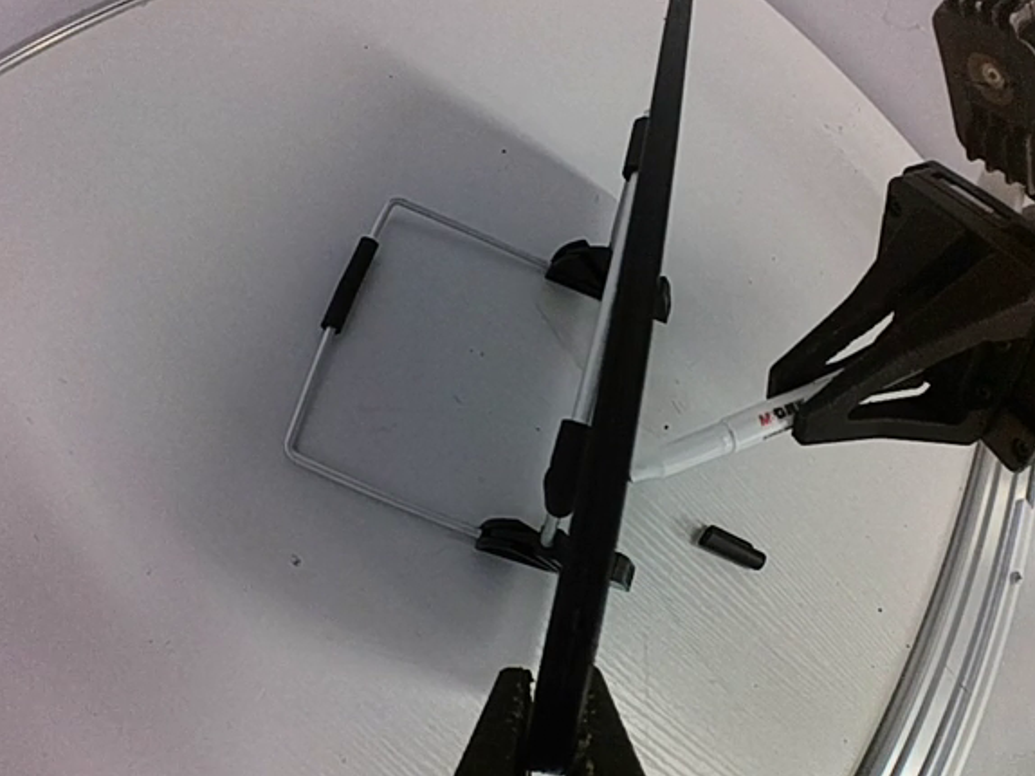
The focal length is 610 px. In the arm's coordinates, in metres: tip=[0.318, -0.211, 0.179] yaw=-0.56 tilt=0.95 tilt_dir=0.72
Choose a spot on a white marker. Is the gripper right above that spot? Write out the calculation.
White marker: at (736, 432)
Going straight down, the gripper lands at: (406, 660)
Offset right in the picture ≈ 0.064 m
Offset up in the picture ≈ 0.062 m
Picture right, in the arm's axes = (cos(yaw), sin(yaw)) = (cos(-0.56), sin(-0.56)) = (0.847, -0.531)
Picture up, in the arm's axes = (-sin(yaw), cos(yaw)) = (0.531, 0.847)
Move = offset right · picture right + offset up · picture up = 0.064 · (0.847, -0.531) + 0.062 · (0.531, 0.847) = (0.087, 0.019) m
New position = tip + move = (0.318, -0.211) + (0.087, 0.019) = (0.405, -0.192) m
Length of the move = √(0.087² + 0.019²) = 0.089 m
Lined up (within 0.02 m)? 0.089 ≥ 0.02, so no
